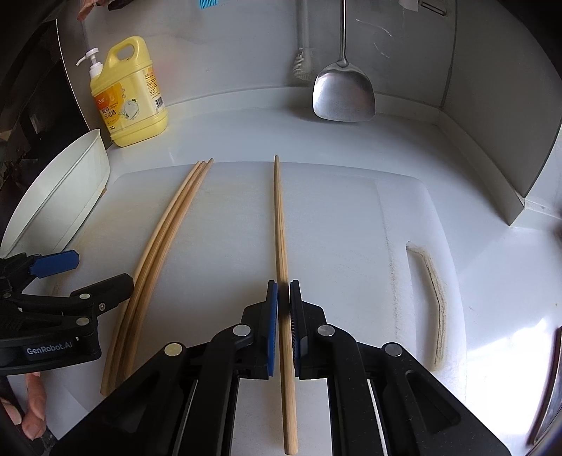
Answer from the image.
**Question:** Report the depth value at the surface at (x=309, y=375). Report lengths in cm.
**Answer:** Approximately 6.5 cm.

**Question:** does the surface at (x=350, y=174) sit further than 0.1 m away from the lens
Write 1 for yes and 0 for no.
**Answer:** 1

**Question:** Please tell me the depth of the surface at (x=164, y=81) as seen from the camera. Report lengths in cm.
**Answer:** Approximately 29.6 cm.

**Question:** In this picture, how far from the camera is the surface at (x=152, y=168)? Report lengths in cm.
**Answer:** Close to 25.3 cm.

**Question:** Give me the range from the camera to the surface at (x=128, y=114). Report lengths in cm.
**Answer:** I'd say 27.2 cm.

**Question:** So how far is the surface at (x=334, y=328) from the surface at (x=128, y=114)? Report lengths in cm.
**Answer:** Close to 44.6 cm.

